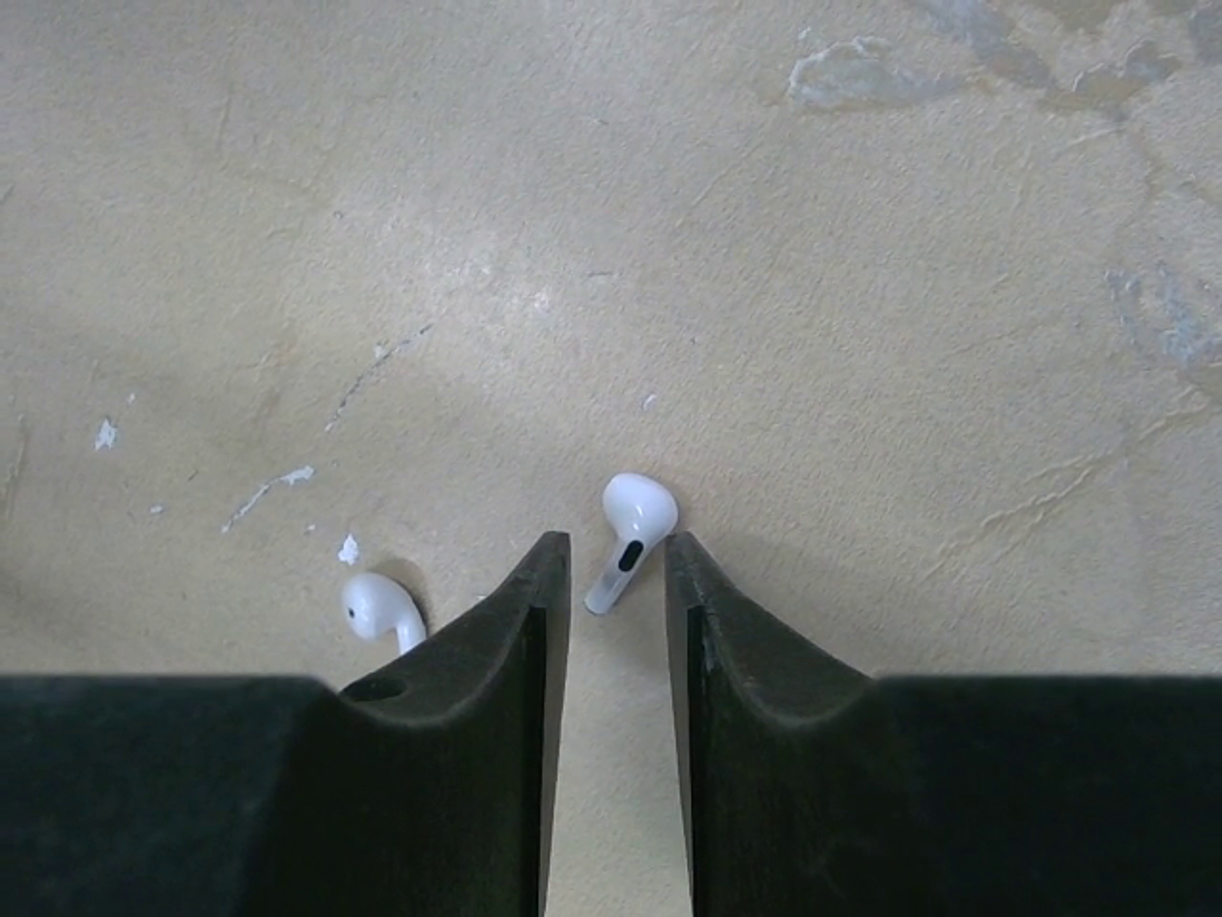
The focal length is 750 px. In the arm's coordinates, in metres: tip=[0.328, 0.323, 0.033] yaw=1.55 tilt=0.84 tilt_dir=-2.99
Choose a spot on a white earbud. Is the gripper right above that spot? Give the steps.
White earbud: pixel (638, 511)
Where the gripper would land: (630, 537)
Offset right in the image ≈ 0.002 m
Offset up in the image ≈ 0.006 m
Image right, in the arm's axes = (cos(yaw), sin(yaw)) = (cos(1.55), sin(1.55)) = (0.021, 1.000)
Image up, in the arm's axes = (-sin(yaw), cos(yaw)) = (-1.000, 0.021)
Move = offset right × image right + offset up × image up = 0.002 × (0.021, 1.000) + 0.006 × (-1.000, 0.021) = (-0.006, 0.002) m
Target = tip + move = (0.328, 0.323) + (-0.006, 0.002) = (0.322, 0.325) m
Length of the move = √((-0.006)² + 0.002²) = 0.006 m
Lined up (within 0.02 m)? 0.006 < 0.02, so yes
